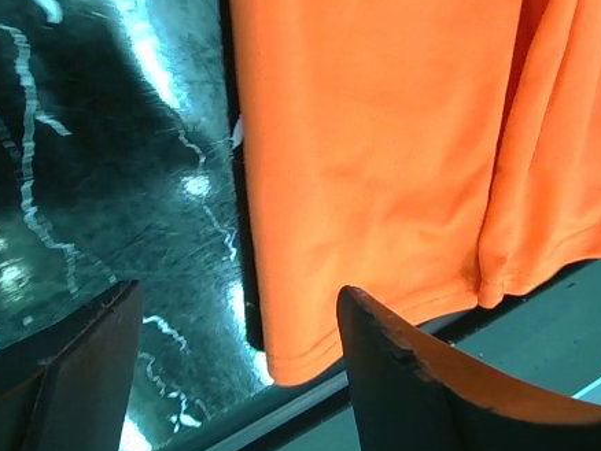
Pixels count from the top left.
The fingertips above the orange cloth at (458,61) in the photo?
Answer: No.
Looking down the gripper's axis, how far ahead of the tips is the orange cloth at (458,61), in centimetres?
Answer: That'd be 9.5 cm.
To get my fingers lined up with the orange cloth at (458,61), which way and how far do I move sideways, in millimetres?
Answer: 81 mm to the right, approximately.
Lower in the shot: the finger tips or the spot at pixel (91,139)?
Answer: In the shot, the finger tips appear lower than the spot at pixel (91,139).
